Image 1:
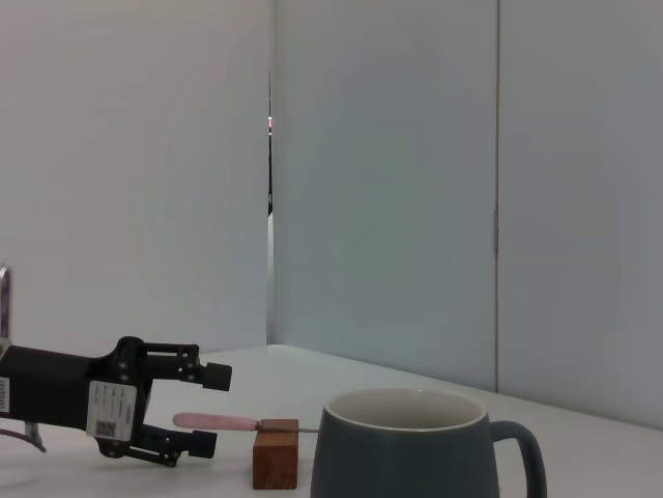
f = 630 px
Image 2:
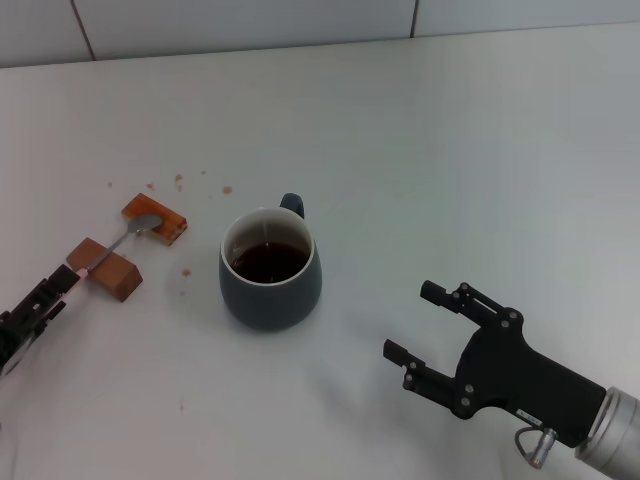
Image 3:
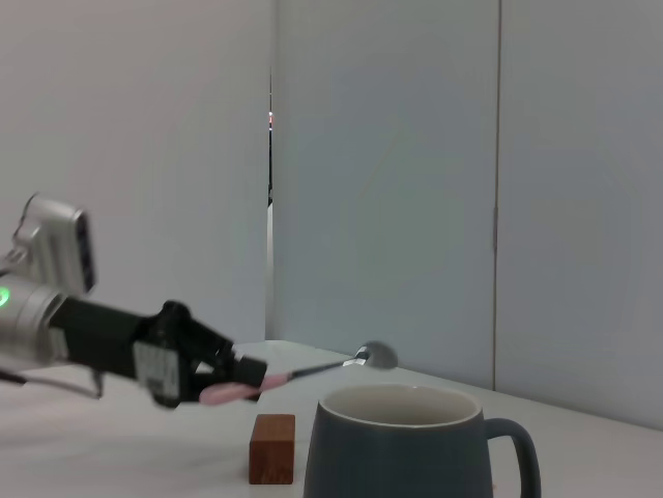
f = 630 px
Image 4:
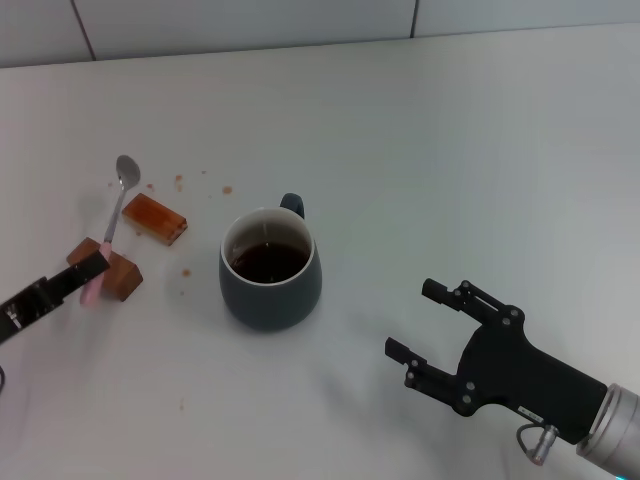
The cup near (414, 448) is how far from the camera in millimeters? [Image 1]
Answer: 261 mm
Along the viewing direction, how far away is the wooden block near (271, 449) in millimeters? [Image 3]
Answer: 428 mm
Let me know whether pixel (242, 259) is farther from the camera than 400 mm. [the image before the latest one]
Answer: yes
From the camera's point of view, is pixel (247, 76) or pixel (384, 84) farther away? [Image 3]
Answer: pixel (247, 76)
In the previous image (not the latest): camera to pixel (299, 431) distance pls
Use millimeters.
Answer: 550 mm
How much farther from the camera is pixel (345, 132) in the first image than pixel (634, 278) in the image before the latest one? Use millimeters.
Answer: 290 mm
